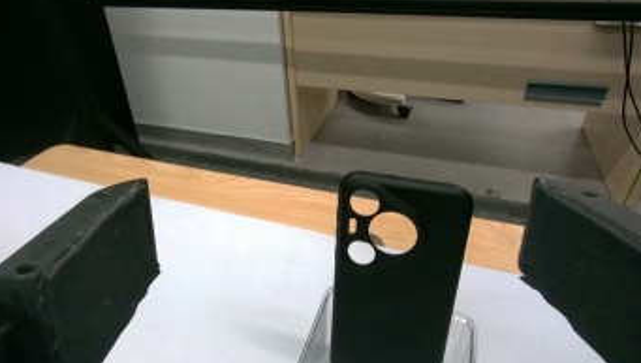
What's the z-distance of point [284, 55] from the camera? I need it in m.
about 1.469 meters
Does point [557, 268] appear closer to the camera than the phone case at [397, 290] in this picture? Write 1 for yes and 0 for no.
1
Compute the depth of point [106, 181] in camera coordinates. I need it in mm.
about 570 millimeters
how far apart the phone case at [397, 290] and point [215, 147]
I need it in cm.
about 165.1 centimeters
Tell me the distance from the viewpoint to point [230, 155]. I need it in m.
about 1.763 meters
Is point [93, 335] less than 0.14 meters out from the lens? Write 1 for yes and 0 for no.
1
